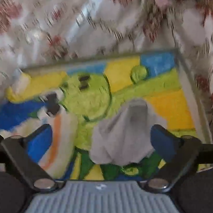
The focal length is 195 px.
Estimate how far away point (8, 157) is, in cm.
7.1
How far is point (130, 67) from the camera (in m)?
0.372
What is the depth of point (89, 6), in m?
0.451
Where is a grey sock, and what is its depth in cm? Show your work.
Location: (120, 134)
Edges: (92, 161), (157, 113)
Apparent size = √((157 - 92)² + (161 - 113)²) = 81 px
True size ≈ 10.2 cm
Distance from the camera = focal length · true size / apparent size = 195 · 10.2 / 81 = 24.6 cm
